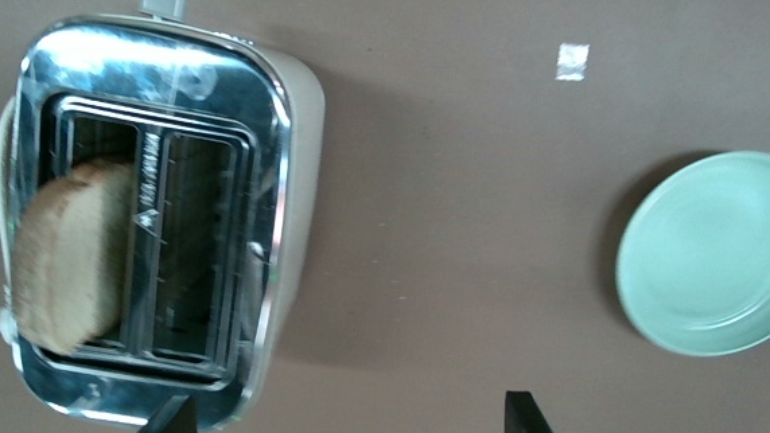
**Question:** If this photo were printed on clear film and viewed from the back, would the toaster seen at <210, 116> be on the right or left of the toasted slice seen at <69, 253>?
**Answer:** left

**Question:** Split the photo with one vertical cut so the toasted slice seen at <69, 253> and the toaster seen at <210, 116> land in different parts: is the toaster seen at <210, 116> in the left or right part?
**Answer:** right

